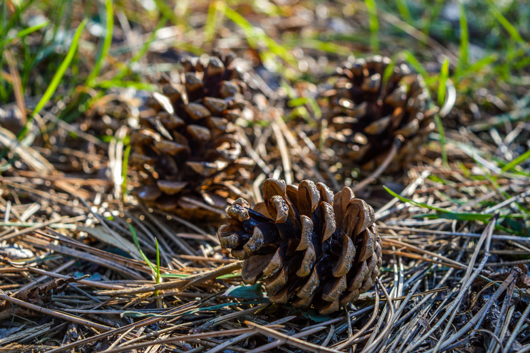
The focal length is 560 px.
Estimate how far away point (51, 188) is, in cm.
26.8
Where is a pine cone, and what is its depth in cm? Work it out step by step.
Location: (306, 244)
Edge pixels: (223, 225), (380, 264)
Size in the image = sqrt((380 - 223)^2 + (264 - 225)^2) = 162 px
Actual size ≈ 5.7 cm
Distance from the camera = focal length * actual size / size in the image = 560 * 5.7 / 162 = 19.7 cm
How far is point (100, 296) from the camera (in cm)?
21.3
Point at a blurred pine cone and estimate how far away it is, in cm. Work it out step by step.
Location: (190, 139)
Edge pixels: (172, 211), (209, 57)
Size in the image = sqrt((209 - 172)^2 + (211 - 57)^2) = 158 px
Actual size ≈ 6.9 cm
Distance from the camera = focal length * actual size / size in the image = 560 * 6.9 / 158 = 24.5 cm
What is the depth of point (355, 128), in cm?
28.0
